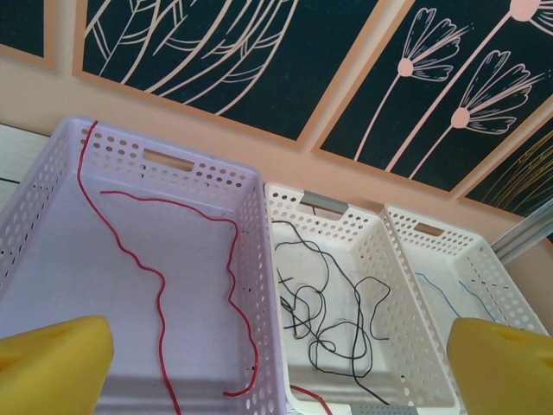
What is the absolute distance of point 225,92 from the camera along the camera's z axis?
0.47m

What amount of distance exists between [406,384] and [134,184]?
0.44 m

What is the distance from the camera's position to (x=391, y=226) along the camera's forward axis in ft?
1.82

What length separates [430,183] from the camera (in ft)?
2.14

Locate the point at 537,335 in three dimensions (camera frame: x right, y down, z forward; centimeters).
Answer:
(6.2, 3.0, 8.0)

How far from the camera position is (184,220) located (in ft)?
1.56

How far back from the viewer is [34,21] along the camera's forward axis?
1.248 feet

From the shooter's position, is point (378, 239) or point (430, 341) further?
point (378, 239)

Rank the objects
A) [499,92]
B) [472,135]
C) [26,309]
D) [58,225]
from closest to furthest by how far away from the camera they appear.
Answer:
[26,309] → [58,225] → [499,92] → [472,135]

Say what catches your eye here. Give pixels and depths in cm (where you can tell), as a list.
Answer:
- red cable [163, 282]
- purple basket [52, 172]: 38.1 cm

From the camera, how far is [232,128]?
51.0 centimetres

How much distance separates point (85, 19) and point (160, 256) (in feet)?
0.94

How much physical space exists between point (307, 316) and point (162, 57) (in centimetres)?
38.0

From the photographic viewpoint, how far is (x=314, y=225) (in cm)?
54.4

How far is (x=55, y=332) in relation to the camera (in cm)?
8.1

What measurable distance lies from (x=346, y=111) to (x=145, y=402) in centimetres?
44.5

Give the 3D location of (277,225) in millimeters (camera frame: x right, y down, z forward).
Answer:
(5, 24, 530)

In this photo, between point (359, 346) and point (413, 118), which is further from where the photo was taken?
point (413, 118)
